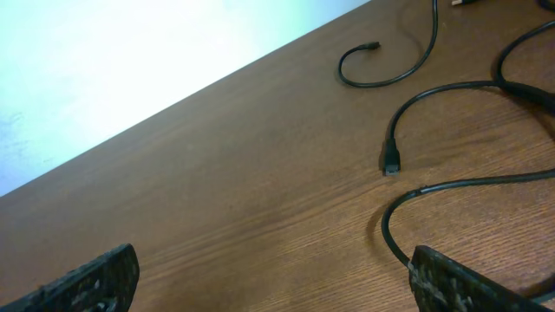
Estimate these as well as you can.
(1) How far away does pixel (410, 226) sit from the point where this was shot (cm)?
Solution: 22.8
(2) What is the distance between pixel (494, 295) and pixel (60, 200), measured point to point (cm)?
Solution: 66.7
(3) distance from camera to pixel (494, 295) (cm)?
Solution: 6.1
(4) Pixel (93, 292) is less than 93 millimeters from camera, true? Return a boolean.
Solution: True
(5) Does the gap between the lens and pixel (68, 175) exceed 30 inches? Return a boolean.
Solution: False
